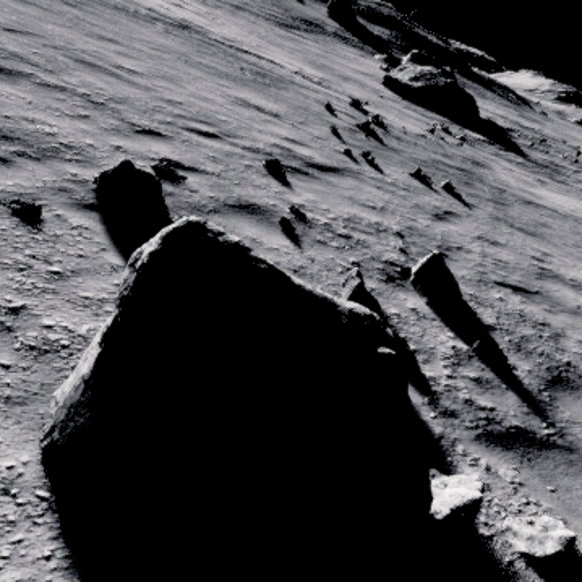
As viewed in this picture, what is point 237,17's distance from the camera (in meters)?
32.3

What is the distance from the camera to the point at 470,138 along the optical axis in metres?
26.3

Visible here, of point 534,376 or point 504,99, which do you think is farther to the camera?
point 504,99

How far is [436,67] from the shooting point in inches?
1386

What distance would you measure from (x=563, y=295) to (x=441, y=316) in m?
3.71

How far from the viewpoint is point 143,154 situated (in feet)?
21.9

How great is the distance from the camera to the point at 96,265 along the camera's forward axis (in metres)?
4.16

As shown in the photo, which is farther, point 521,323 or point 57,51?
point 57,51

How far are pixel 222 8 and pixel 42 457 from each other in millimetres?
35232

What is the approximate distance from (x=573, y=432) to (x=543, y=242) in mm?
7426

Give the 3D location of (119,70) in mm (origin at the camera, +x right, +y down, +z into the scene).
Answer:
(-3170, -4001, 9916)

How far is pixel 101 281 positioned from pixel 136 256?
1.73 m

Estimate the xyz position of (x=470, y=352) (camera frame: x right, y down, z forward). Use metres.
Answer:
(1.87, 0.66, 5.39)

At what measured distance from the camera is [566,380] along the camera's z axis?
5.71 meters

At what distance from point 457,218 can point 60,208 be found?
7567 mm

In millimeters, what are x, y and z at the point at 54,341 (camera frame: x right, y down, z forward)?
(-1482, 326, 3208)

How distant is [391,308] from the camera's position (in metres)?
5.58

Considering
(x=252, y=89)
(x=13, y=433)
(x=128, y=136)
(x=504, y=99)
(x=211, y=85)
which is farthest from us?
(x=504, y=99)

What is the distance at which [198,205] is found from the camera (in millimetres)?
5998

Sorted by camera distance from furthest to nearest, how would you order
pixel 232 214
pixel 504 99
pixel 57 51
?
pixel 504 99
pixel 57 51
pixel 232 214

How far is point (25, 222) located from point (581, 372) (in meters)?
6.04

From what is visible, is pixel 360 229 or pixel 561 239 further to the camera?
pixel 561 239

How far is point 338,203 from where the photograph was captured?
8.09 m
